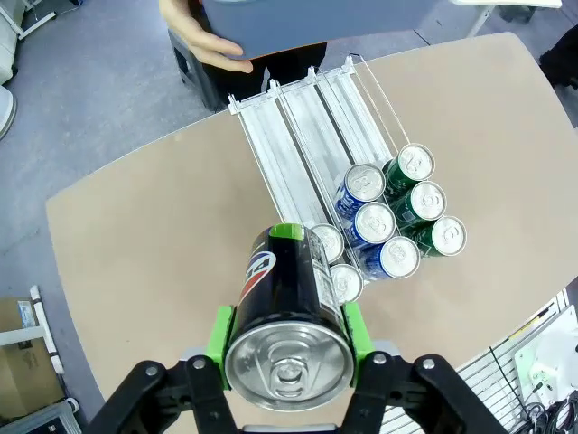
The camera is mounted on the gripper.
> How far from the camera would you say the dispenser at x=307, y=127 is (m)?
0.551
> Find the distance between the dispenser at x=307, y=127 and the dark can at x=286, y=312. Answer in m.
0.481
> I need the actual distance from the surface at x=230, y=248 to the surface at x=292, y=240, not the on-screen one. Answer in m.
0.369
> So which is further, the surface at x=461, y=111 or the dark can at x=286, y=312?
surface at x=461, y=111
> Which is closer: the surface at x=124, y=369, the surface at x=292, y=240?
surface at x=292, y=240
